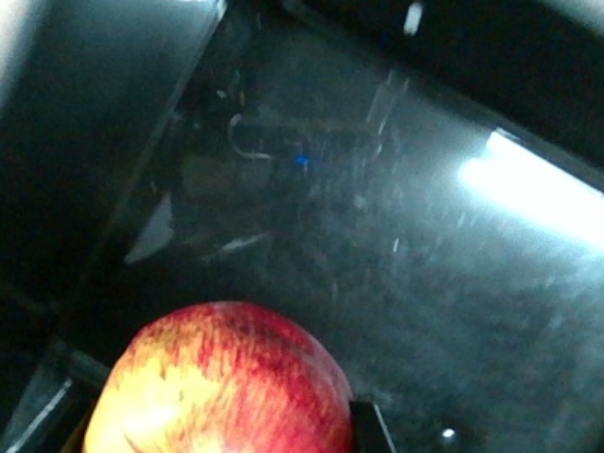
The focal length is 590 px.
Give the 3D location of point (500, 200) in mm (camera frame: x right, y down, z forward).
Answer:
(69, -9, 210)

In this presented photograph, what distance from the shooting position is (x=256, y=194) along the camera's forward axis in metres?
0.212

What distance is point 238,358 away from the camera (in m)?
0.132

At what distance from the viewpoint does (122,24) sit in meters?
0.149

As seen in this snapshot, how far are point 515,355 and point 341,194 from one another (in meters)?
0.087

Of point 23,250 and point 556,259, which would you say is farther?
point 556,259

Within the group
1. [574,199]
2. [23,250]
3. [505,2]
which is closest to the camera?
[505,2]

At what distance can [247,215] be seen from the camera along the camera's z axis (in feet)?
0.699

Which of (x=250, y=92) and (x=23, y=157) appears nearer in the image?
(x=23, y=157)

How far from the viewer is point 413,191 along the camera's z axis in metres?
0.210

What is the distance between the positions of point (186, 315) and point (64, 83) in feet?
0.211

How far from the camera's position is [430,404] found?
0.728ft

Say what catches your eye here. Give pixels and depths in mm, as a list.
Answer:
- box floor (375, 208): 211 mm

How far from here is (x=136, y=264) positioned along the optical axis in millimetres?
217

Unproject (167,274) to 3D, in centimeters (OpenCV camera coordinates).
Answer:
(-5.1, 1.8, 21.7)

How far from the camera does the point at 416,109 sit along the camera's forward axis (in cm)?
20.6

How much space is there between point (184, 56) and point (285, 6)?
3.9 cm
